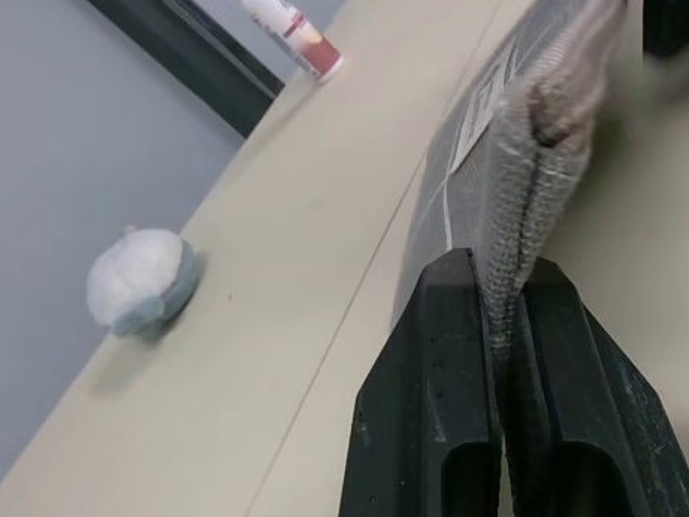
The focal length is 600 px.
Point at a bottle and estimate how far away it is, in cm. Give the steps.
Location: (283, 17)
Opposite edges: (267, 32), (292, 6)
Apparent size = √((292 − 267)² + (32 − 6)²) = 36 px
True size ≈ 3.4 cm
Distance = focal length × true size / apparent size = 600 × 3.4 / 36 = 56.7 cm
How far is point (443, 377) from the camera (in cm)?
6.4
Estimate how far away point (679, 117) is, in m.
0.19
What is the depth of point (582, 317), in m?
0.07
